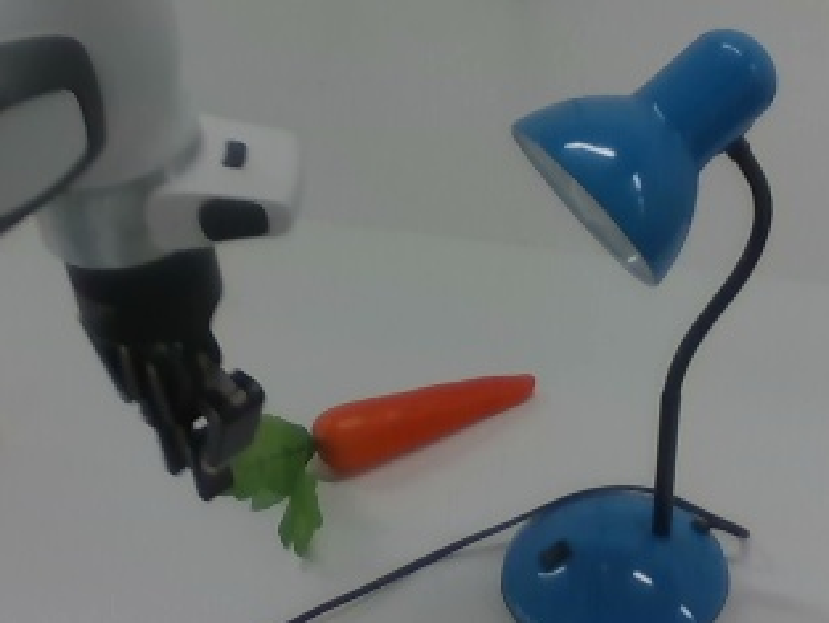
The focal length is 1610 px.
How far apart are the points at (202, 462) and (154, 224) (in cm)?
17.8
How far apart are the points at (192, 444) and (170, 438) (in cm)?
4.3
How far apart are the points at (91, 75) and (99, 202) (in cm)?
6.9
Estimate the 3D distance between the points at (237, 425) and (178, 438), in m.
0.092
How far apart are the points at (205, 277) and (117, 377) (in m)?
0.122
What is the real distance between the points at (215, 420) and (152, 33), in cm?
20.7
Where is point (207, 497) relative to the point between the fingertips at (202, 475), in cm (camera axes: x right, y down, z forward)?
0.4, 1.0, -1.9
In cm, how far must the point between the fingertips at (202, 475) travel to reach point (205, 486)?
2.4
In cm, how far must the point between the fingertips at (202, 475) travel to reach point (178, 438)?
2.6
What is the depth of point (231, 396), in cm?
80.1
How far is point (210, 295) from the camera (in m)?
0.797
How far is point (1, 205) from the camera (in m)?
0.657
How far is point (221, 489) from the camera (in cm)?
87.5
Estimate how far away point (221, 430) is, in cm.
80.7
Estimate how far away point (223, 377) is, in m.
0.806
